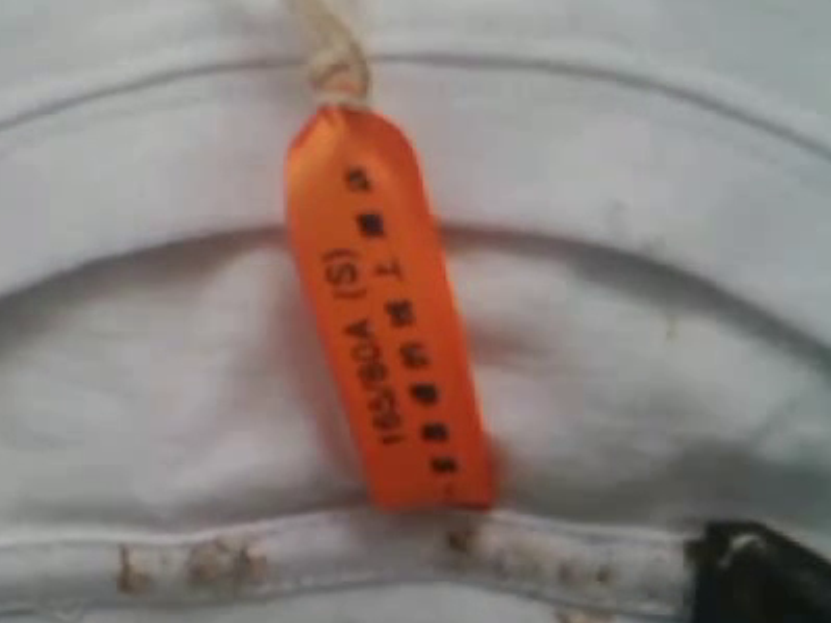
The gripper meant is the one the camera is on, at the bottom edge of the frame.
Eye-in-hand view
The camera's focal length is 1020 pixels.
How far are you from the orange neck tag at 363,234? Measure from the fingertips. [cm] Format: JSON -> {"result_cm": 4.4}
